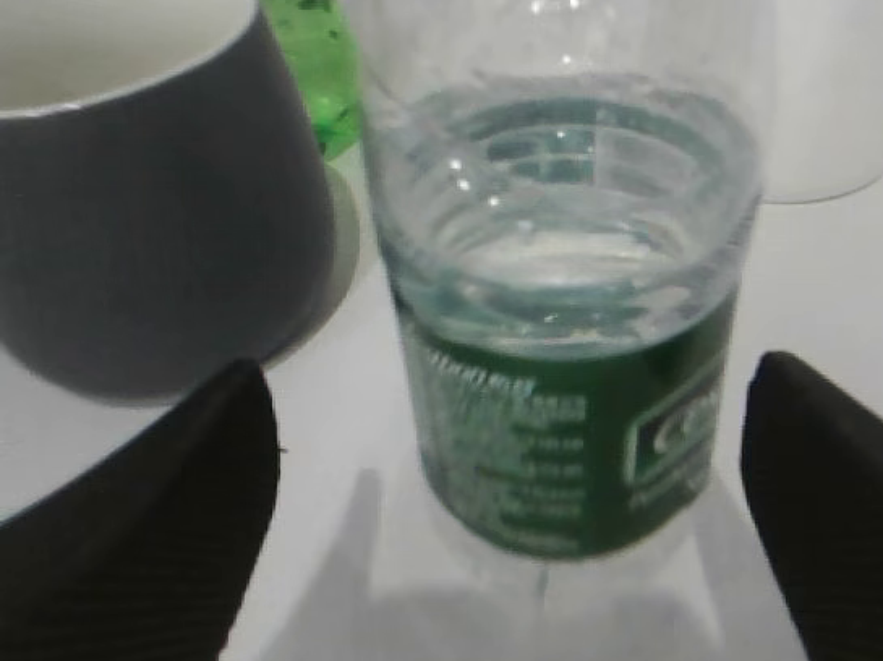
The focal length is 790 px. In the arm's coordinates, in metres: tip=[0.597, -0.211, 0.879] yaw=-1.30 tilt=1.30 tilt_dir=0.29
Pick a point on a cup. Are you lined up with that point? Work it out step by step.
Cup: at (167, 232)
Going straight down, the gripper lands at: (514, 422)
Offset right in the picture ≈ -0.072 m
Offset up in the picture ≈ 0.057 m
Picture right, in the arm's axes = (cos(yaw), sin(yaw)) = (cos(-1.30), sin(-1.30)) = (0.267, -0.964)
Picture up, in the arm's axes = (-sin(yaw), cos(yaw)) = (0.964, 0.267)
Move = offset right * picture right + offset up * picture up = -0.072 * (0.267, -0.964) + 0.057 * (0.964, 0.267) = (0.036, 0.085) m
Target = tip + move = (0.597, -0.211) + (0.036, 0.085) = (0.633, -0.126) m
Length of the move = sqrt(0.036^2 + 0.085^2) = 0.092 m
Lined up (within 0.02 m)? 0.092 >= 0.02, so no
